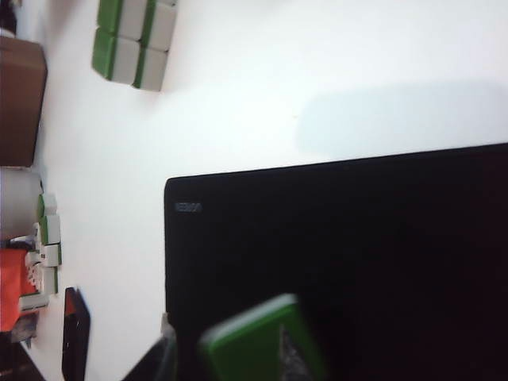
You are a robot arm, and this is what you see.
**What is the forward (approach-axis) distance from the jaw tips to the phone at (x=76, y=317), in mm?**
approximately 243 mm

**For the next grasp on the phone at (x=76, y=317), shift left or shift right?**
left

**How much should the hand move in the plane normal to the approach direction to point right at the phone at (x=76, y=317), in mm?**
left 228 mm; down 299 mm

